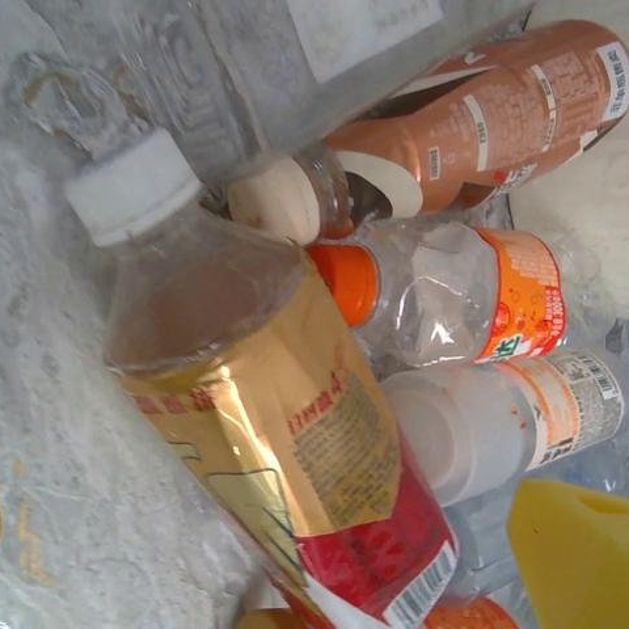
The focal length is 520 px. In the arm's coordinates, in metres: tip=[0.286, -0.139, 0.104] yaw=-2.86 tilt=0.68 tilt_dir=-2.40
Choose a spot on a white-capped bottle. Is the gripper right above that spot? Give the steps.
White-capped bottle: at (252, 406)
Spot straight below the gripper: (137, 423)
Error right in the image ≈ 0.020 m
Error up in the image ≈ 0.007 m
Image right, in the arm's axes = (cos(yaw), sin(yaw)) = (cos(-2.86), sin(-2.86)) = (-0.961, -0.278)
Image up, in the arm's axes = (-sin(yaw), cos(yaw)) = (0.278, -0.961)
Move = error right * image right + error up * image up = 0.020 * (-0.961, -0.278) + 0.007 * (0.278, -0.961) = (-0.017, -0.012) m
Goal = tip + move = (0.286, -0.139) + (-0.017, -0.012) = (0.269, -0.151) m
Distance to move = sqrt((-0.017)^2 + (-0.012)^2) = 0.021 m
Lined up (within 0.02 m)? 0.021 >= 0.02, so no
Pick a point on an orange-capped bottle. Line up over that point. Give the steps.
Orange-capped bottle: at (448, 295)
Spot straight below the gripper: (137, 423)
Error right in the image ≈ 0.126 m
Error up in the image ≈ 0.024 m
Image right, in the arm's axes = (cos(yaw), sin(yaw)) = (cos(-2.86), sin(-2.86)) = (-0.961, -0.278)
Image up, in the arm's axes = (-sin(yaw), cos(yaw)) = (0.278, -0.961)
Move = error right * image right + error up * image up = 0.126 * (-0.961, -0.278) + 0.024 * (0.278, -0.961) = (-0.114, -0.058) m
Goal = tip + move = (0.286, -0.139) + (-0.114, -0.058) = (0.172, -0.197) m
Distance to move = sqrt((-0.114)^2 + (-0.058)^2) = 0.128 m
Lined up already (within 0.02 m)? 0.128 >= 0.02, so no
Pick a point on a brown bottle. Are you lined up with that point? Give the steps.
Brown bottle: at (475, 125)
Spot straight below the gripper: (137, 423)
Error right in the image ≈ 0.118 m
Error up in the image ≈ 0.084 m
Image right, in the arm's axes = (cos(yaw), sin(yaw)) = (cos(-2.86), sin(-2.86)) = (-0.961, -0.278)
Image up, in the arm's axes = (-sin(yaw), cos(yaw)) = (0.278, -0.961)
Move = error right * image right + error up * image up = 0.118 * (-0.961, -0.278) + 0.084 * (0.278, -0.961) = (-0.090, -0.114) m
Goal = tip + move = (0.286, -0.139) + (-0.090, -0.114) = (0.196, -0.253) m
Distance to move = sqrt((-0.090)^2 + (-0.114)^2) = 0.145 m
Lined up (within 0.02 m)? 0.145 >= 0.02, so no
